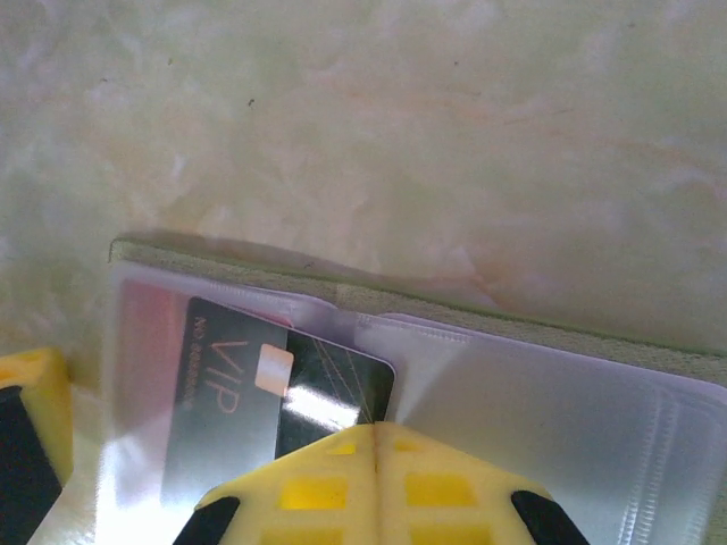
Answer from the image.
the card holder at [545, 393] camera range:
3.6 inches.
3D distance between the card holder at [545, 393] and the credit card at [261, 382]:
2.7 inches.
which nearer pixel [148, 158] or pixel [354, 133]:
Pixel [354, 133].
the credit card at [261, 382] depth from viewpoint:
4.4 inches.
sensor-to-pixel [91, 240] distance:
5.3 inches.
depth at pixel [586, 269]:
3.5 inches.
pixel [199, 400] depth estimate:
4.8 inches.
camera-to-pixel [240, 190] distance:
4.6 inches.
